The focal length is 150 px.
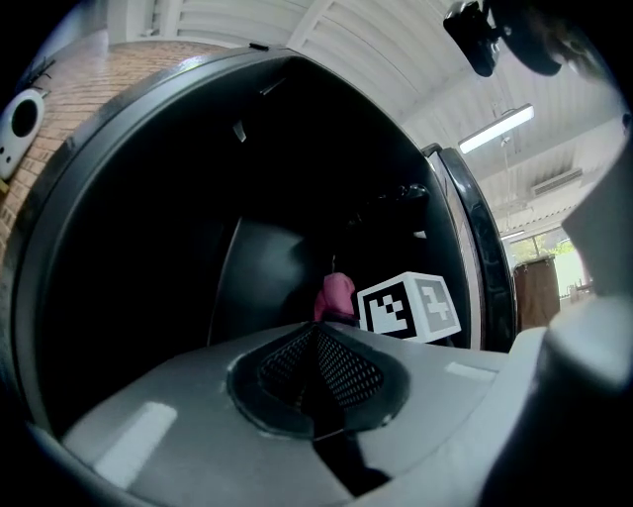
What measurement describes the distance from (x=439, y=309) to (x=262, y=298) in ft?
1.02

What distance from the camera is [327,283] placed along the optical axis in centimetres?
27.6

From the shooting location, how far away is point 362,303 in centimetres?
15.5

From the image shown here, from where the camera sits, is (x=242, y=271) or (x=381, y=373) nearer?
(x=381, y=373)

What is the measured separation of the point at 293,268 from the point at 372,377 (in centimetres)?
32.5

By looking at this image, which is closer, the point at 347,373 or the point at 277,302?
the point at 347,373

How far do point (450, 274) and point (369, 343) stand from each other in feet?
0.67

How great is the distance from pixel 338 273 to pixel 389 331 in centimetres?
17.2

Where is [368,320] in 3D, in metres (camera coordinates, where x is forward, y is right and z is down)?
(0.140, 0.053, 0.073)

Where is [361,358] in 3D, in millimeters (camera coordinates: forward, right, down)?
(60, 21, 52)

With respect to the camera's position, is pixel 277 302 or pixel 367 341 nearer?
pixel 367 341

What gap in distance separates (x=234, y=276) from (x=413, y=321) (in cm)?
31.2

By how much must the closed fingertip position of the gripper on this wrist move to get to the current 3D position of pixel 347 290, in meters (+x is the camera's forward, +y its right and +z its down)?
(0.148, 0.048, 0.020)

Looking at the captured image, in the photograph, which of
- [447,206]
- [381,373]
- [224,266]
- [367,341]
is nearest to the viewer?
[381,373]

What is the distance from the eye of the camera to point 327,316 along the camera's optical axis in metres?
0.23

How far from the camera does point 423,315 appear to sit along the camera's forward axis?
104mm

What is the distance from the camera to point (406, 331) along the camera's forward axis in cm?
10.6

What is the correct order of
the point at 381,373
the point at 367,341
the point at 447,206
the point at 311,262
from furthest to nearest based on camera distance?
the point at 311,262 → the point at 447,206 → the point at 367,341 → the point at 381,373

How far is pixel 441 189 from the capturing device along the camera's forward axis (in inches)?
8.48

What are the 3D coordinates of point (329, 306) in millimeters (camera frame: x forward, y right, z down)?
(253, 24, 100)

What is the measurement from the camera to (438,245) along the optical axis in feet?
0.67

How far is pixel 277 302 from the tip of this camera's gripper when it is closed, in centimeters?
24.5

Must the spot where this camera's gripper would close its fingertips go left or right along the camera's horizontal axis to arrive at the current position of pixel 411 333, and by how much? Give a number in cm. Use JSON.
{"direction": "right", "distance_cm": 7.1}

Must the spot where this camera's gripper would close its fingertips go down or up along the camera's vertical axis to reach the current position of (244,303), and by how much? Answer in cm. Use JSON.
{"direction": "down", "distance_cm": 6.0}

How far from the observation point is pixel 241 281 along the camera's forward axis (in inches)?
11.55

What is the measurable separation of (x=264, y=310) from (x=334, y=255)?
23.8 centimetres

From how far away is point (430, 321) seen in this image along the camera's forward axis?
0.336 ft
